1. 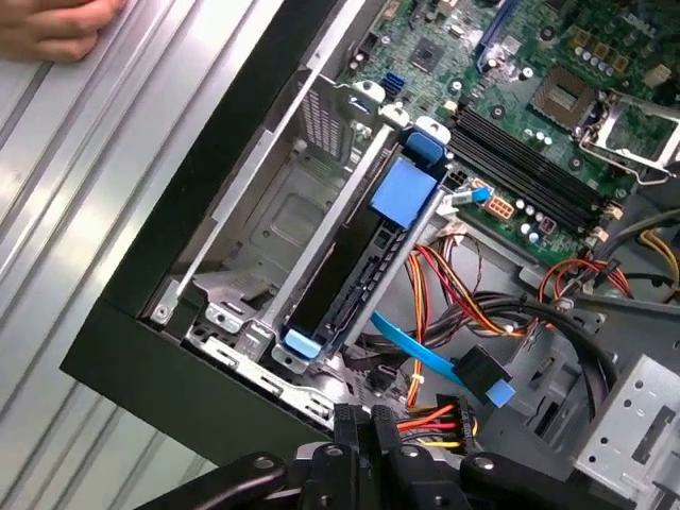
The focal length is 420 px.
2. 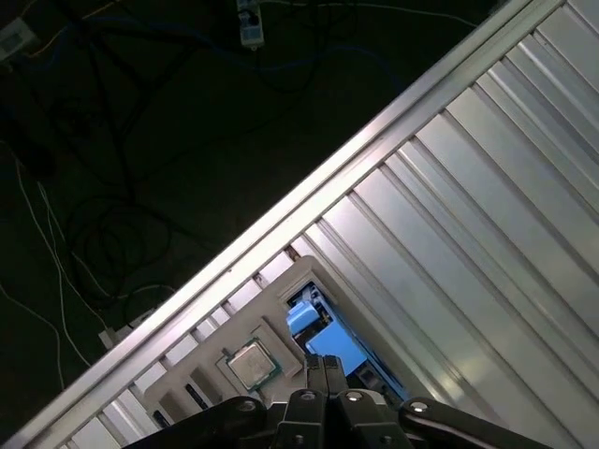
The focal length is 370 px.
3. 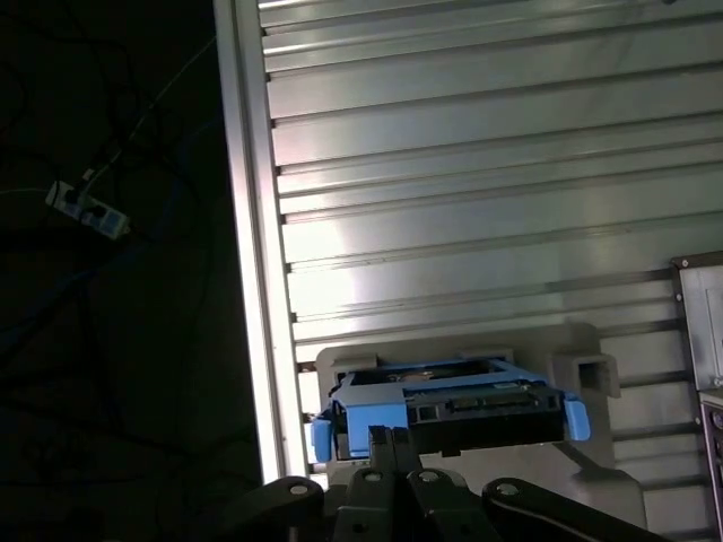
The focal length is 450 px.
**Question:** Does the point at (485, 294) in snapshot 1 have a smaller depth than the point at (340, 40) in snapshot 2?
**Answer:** yes

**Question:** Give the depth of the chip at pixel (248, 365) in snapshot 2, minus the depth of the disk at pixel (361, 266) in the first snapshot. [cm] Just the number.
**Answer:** 13.2

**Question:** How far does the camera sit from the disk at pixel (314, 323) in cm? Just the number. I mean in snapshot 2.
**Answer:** 19.4

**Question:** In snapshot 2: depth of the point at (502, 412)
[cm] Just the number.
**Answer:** 34.1

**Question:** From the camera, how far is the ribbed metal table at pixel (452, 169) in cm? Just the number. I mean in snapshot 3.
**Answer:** 35.6

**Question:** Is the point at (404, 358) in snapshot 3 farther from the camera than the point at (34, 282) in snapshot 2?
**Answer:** no

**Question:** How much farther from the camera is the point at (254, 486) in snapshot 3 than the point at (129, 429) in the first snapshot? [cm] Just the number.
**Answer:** 81.9

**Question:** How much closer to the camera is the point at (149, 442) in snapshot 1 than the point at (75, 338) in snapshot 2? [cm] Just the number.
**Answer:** 84.6

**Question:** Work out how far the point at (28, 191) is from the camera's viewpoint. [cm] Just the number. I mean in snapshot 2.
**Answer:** 121.7

